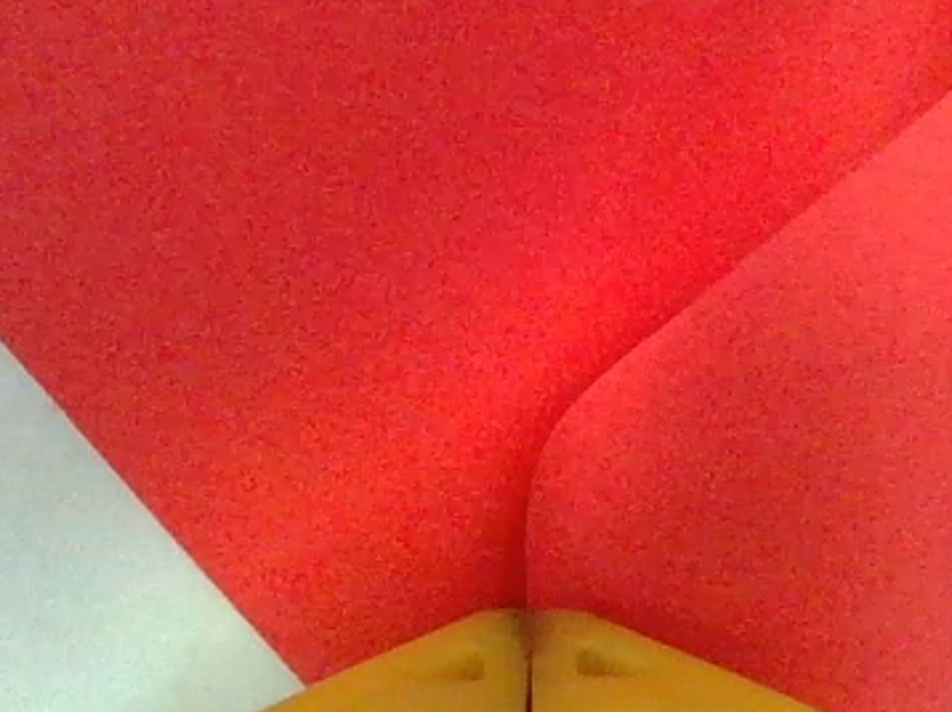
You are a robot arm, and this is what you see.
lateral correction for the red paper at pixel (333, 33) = Left.
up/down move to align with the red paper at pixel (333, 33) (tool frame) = 5.2 centimetres up.
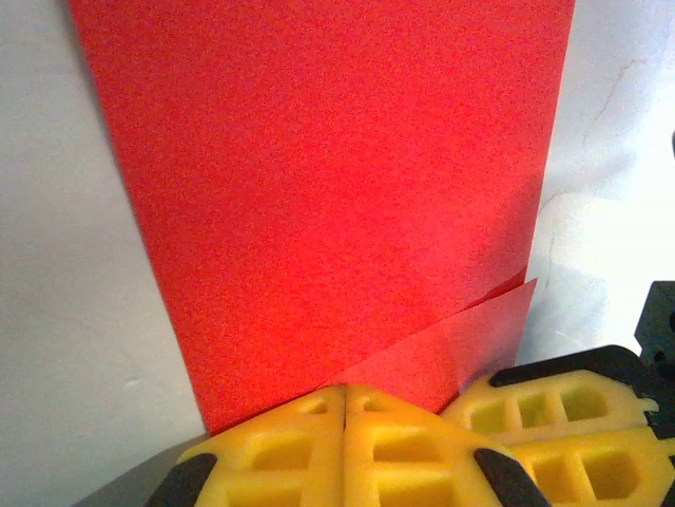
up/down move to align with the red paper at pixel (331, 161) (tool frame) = 5.5 centimetres up.
